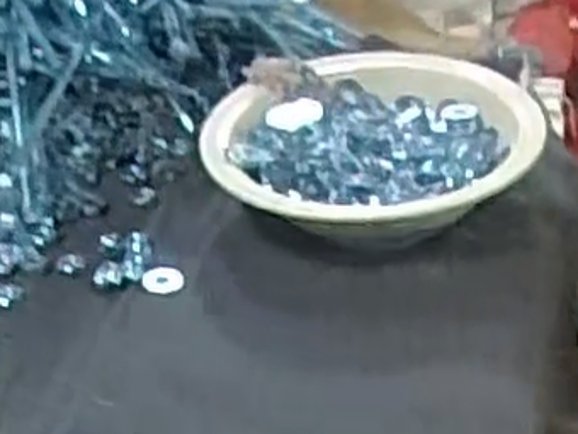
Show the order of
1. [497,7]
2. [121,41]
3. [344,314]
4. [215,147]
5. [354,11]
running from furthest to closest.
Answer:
1. [497,7]
2. [354,11]
3. [121,41]
4. [215,147]
5. [344,314]

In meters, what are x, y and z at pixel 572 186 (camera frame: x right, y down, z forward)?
(0.161, -0.018, 0.646)

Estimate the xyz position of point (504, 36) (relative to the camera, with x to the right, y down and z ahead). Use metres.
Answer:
(0.154, -0.129, 0.825)

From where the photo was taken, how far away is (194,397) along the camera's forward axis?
1.591ft

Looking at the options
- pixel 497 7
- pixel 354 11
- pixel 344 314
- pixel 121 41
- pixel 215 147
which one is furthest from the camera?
pixel 497 7

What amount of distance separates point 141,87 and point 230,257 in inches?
6.09

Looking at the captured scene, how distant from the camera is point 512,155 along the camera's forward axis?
559 millimetres

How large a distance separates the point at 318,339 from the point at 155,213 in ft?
0.480

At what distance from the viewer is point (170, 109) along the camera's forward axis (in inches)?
27.28

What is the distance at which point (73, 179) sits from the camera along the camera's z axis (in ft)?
2.119

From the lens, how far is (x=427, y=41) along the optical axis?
795 mm

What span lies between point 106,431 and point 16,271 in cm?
14.5

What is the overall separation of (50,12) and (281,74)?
12.7 centimetres

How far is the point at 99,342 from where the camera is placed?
52.6cm

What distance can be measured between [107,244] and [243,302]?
88mm

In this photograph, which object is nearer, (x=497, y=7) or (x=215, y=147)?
(x=215, y=147)

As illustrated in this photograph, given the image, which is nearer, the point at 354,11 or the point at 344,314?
the point at 344,314

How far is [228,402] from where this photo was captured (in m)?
0.481

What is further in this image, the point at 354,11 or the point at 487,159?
the point at 354,11

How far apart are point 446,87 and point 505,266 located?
0.128 m

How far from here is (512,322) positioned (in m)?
0.523

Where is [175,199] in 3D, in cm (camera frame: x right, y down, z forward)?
(-6.1, -0.9, 63.9)

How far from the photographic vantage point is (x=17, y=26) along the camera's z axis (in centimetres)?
63.4
